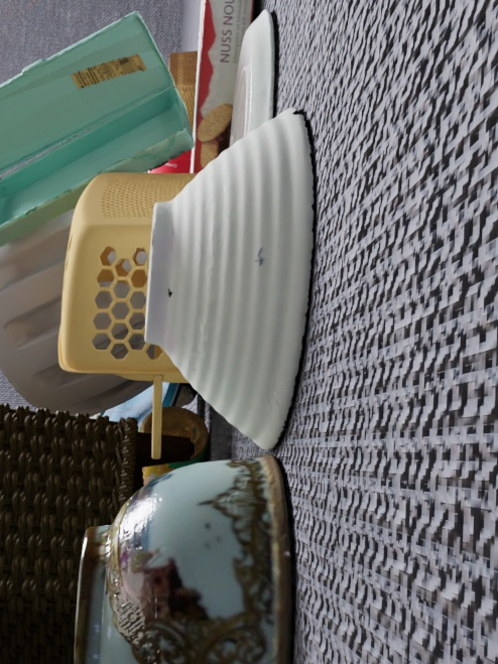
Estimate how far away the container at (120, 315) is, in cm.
66.5
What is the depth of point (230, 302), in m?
0.452
